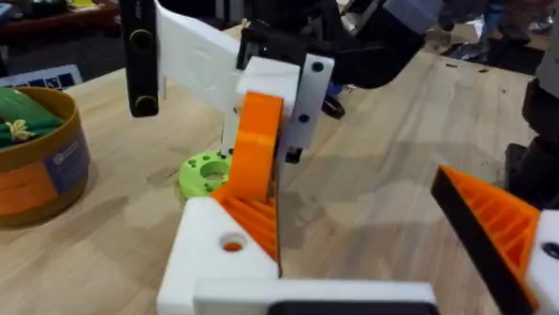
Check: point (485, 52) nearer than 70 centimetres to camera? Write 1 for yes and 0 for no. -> 0
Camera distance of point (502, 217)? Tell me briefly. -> Along the camera's viewing axis, point (502, 217) is 12.8 centimetres out.
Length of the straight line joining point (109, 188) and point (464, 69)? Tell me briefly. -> The actual distance between point (109, 188) and point (464, 69) is close to 79.9 centimetres.
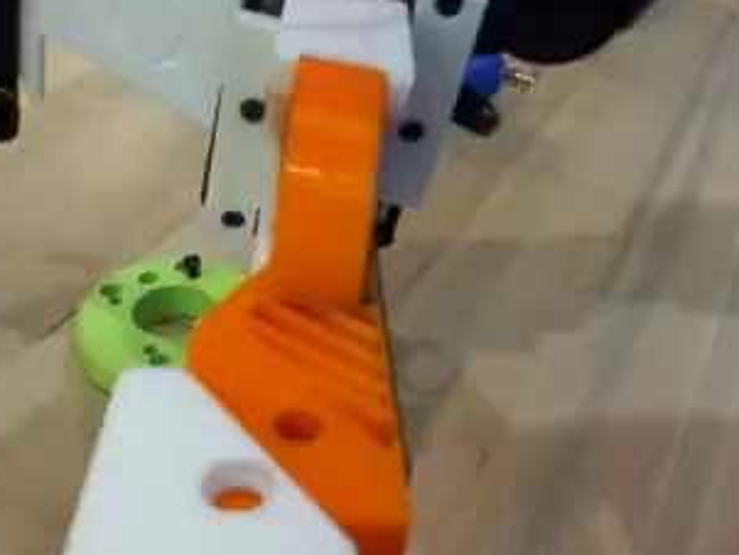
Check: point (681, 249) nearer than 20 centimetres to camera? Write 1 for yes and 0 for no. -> 0
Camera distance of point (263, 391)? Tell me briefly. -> Along the camera's viewing axis, point (263, 391) is 15.8 centimetres out.
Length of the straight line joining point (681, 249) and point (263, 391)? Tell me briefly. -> The actual distance between point (681, 249) and point (263, 391) is close to 40.5 centimetres.
